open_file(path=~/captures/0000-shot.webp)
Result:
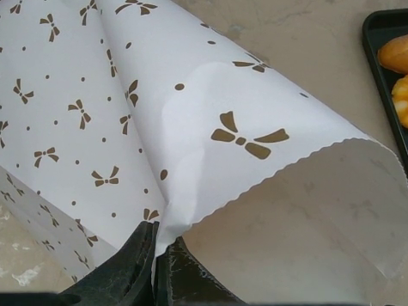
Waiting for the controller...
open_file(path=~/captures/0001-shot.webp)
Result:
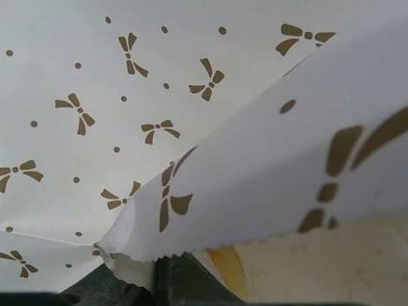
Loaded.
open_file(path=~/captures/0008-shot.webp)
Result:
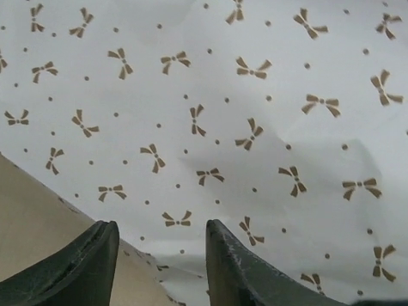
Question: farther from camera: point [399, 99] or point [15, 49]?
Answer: Point [15, 49].

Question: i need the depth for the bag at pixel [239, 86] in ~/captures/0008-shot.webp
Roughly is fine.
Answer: Around 19 centimetres.

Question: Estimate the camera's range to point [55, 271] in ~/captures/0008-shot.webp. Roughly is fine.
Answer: Around 9 centimetres.

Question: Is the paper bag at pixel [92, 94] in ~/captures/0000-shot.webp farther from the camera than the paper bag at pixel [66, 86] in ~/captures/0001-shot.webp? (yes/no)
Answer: Yes.

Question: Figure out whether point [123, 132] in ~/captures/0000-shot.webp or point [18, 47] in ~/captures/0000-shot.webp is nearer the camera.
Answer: Point [123, 132] in ~/captures/0000-shot.webp.

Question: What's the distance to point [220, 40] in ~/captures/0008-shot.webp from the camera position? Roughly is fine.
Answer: Around 20 centimetres.

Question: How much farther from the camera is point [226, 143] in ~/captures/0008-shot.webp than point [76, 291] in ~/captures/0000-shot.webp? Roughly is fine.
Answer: 13 centimetres.

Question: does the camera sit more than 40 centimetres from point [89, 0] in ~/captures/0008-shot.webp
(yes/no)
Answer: No.

